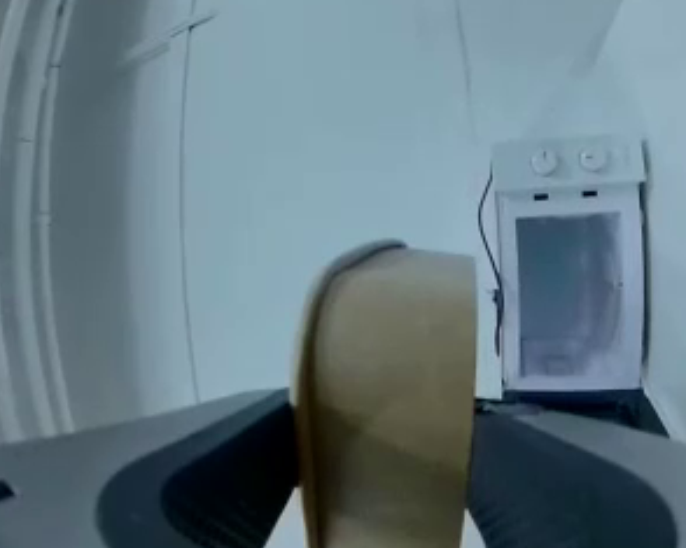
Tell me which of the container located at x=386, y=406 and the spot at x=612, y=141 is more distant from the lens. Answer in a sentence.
Comparing the spot at x=612, y=141 and the container located at x=386, y=406, the more distant object is the spot at x=612, y=141.
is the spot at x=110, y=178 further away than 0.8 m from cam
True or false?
True.
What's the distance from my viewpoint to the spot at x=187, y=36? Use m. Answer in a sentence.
The spot at x=187, y=36 lies at roughly 1.407 m from the camera.
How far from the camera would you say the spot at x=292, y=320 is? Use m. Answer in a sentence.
The spot at x=292, y=320 lies at roughly 1.274 m from the camera.
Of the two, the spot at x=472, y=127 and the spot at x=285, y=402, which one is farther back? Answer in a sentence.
Of the spot at x=472, y=127 and the spot at x=285, y=402, the more distant from the viewpoint is the spot at x=472, y=127.
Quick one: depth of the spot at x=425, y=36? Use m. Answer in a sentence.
Seen from the camera, the spot at x=425, y=36 lies at a depth of 0.909 m.
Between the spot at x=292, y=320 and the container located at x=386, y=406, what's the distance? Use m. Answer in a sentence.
The segment joining the spot at x=292, y=320 and the container located at x=386, y=406 has a length of 1.207 m.
